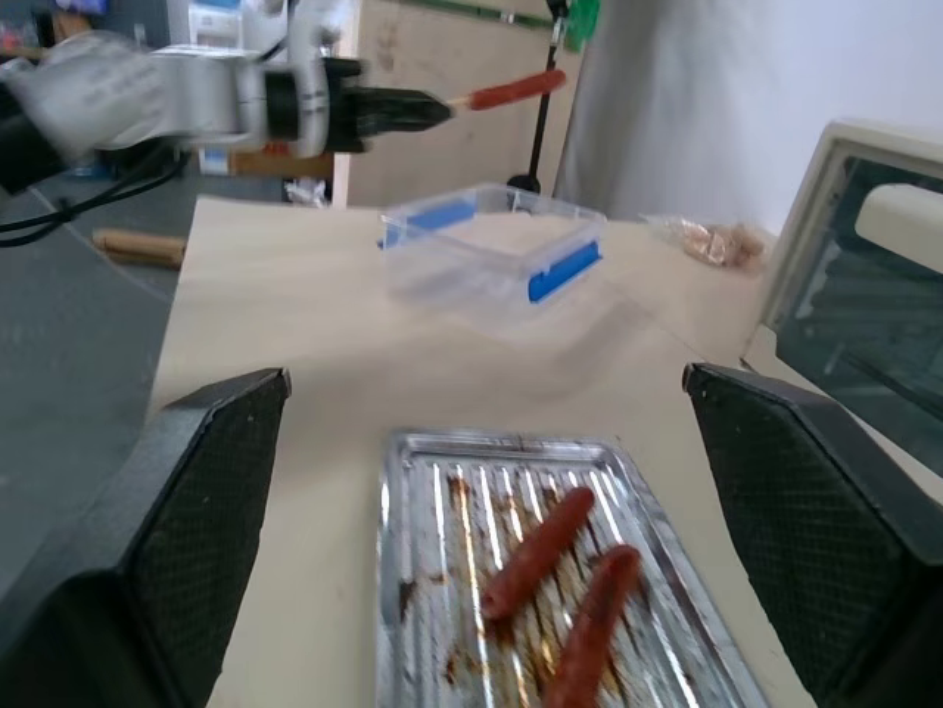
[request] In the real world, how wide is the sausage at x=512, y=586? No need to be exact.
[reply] Approximately 2 centimetres.
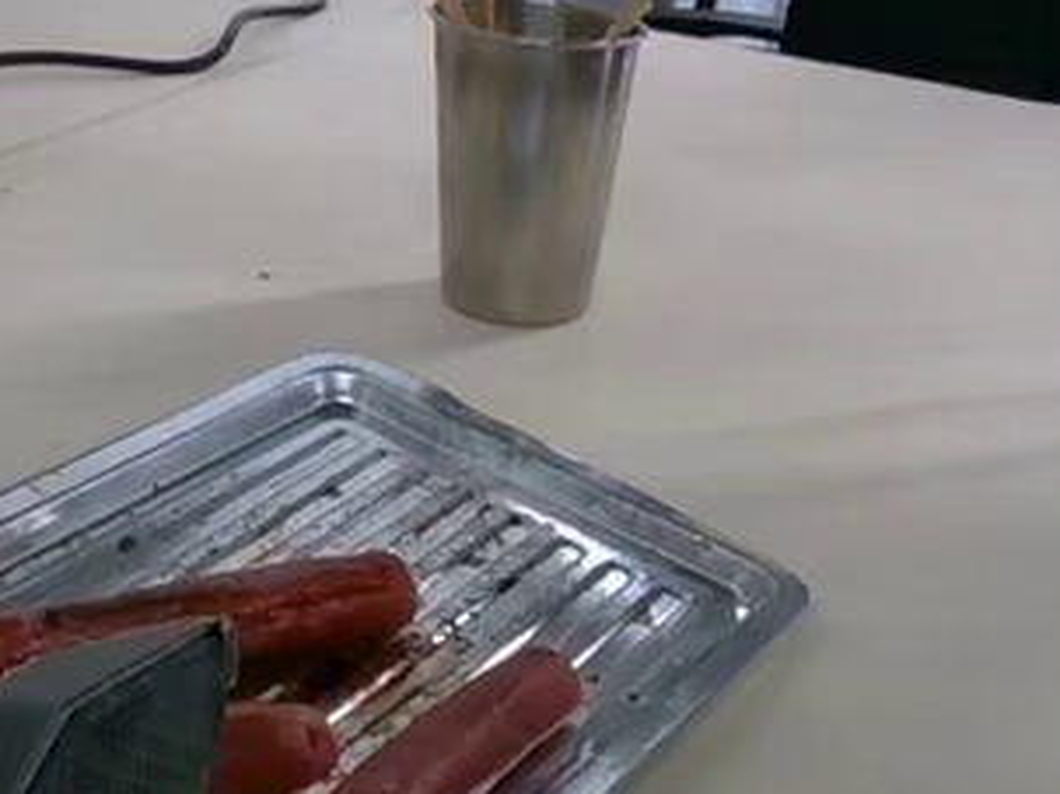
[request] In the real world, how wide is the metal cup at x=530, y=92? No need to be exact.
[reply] Approximately 5 centimetres.
